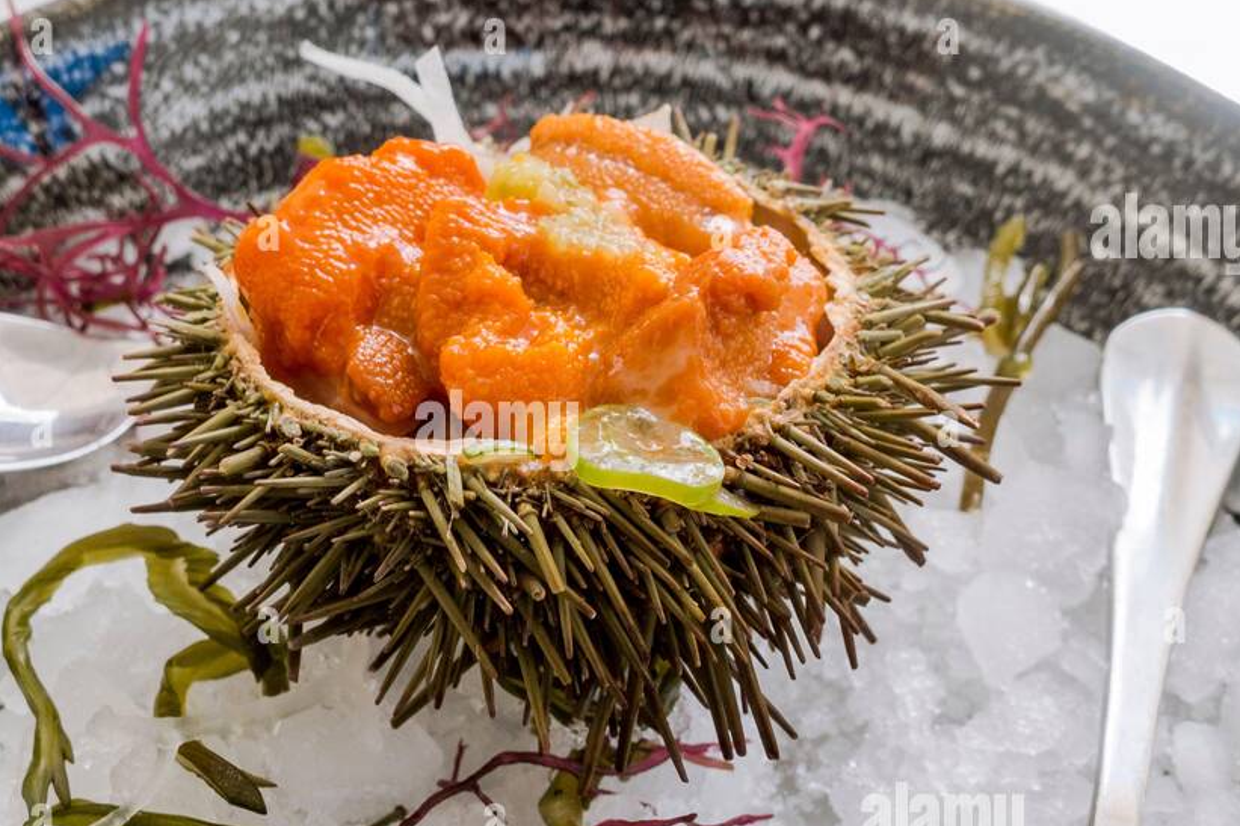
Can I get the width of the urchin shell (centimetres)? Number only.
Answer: 8.6
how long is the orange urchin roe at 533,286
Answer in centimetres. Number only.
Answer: 6.2
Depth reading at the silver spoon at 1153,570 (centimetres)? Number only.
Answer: 24.5
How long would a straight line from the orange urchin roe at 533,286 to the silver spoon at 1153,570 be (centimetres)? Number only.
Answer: 8.8
